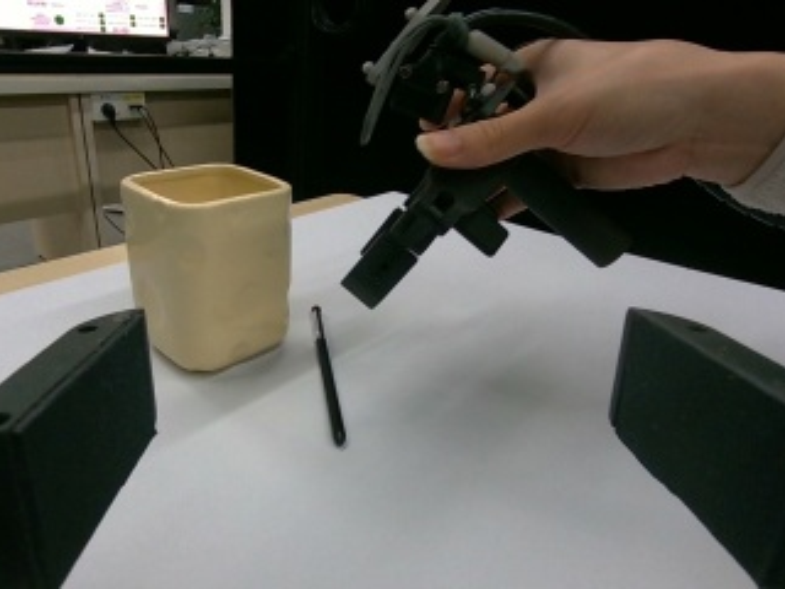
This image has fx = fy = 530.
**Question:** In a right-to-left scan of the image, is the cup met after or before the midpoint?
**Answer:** after

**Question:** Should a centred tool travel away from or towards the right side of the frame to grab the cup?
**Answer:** away from

